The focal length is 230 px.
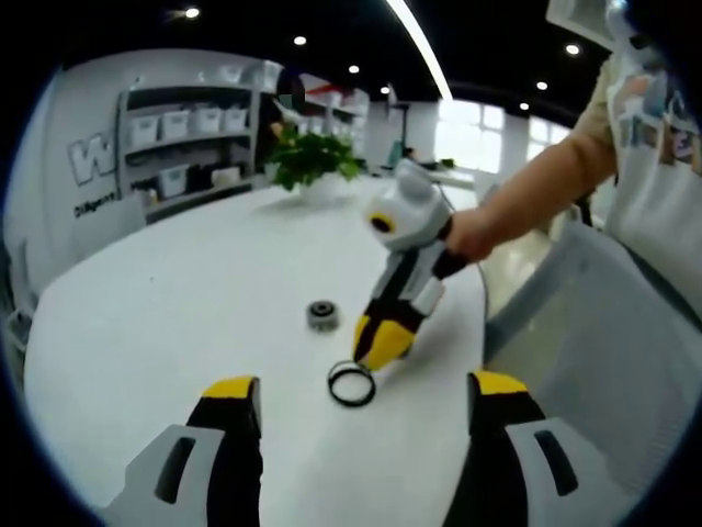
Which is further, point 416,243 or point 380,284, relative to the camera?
point 380,284

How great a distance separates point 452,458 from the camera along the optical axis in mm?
137

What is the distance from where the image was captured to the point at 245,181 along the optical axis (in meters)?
2.070

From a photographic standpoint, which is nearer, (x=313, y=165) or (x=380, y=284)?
(x=380, y=284)

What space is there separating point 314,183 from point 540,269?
0.747m

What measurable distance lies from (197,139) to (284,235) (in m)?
1.896

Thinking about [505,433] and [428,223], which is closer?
[505,433]

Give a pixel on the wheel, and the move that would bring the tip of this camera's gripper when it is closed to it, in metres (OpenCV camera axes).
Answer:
(321, 314), offset (-0.049, -0.005, 0.160)

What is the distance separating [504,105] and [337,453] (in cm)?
573.1

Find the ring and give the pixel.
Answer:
[353, 385]

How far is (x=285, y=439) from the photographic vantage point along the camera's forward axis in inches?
6.00

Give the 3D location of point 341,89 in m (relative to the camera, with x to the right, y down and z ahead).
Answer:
(-0.306, -3.088, 3.124)

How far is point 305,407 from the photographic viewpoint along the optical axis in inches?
7.25

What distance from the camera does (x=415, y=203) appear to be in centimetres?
20.9

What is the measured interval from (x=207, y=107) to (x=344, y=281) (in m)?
2.687

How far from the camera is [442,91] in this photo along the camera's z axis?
3459mm

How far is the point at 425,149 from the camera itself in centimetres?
446.0

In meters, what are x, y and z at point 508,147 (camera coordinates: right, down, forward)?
(3.114, -2.557, 3.669)

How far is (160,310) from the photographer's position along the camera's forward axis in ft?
0.895
